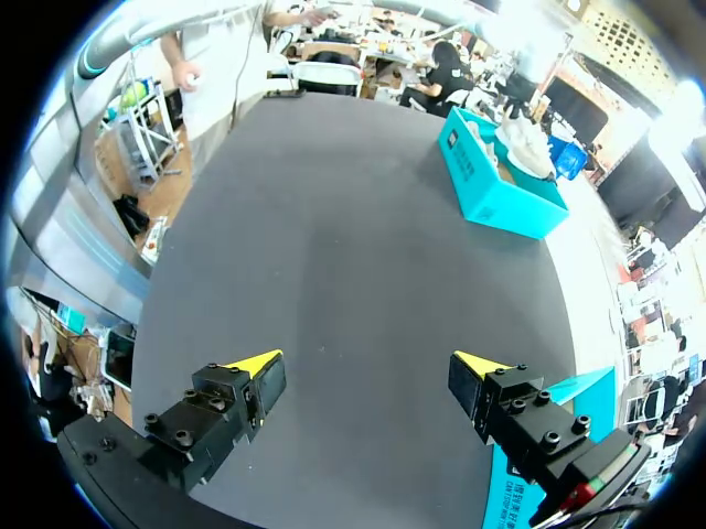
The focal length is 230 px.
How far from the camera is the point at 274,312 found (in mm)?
328

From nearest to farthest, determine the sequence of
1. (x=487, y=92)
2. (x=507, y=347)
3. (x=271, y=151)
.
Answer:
(x=507, y=347) < (x=271, y=151) < (x=487, y=92)

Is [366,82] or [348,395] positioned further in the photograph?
[366,82]

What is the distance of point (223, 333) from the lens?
11.56 inches

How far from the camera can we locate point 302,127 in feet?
1.824

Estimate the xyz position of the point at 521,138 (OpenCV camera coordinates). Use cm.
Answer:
(40.5, -35.3, 44.3)

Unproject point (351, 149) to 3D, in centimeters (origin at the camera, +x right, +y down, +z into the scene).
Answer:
(-4.4, -31.4, 53.9)

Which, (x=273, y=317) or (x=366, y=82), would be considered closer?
(x=273, y=317)

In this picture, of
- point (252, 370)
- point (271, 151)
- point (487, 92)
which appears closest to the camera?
point (252, 370)

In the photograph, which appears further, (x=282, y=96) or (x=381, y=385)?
(x=282, y=96)

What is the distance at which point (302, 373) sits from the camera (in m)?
0.298

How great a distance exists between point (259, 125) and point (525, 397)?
775 mm

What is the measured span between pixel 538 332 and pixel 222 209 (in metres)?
0.729

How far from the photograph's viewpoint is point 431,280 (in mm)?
411

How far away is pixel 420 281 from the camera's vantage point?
0.405 metres

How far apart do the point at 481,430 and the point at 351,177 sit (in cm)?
50.6

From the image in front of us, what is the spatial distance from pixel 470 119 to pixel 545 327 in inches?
25.51

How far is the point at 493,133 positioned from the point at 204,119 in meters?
1.093

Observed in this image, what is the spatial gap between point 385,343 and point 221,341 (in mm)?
254

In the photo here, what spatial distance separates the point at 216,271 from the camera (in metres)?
0.333

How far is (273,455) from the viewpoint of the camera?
0.229 metres

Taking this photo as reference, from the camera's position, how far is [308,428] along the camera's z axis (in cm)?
26.2

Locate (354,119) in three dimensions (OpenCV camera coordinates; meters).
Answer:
(-0.044, -0.482, 0.625)
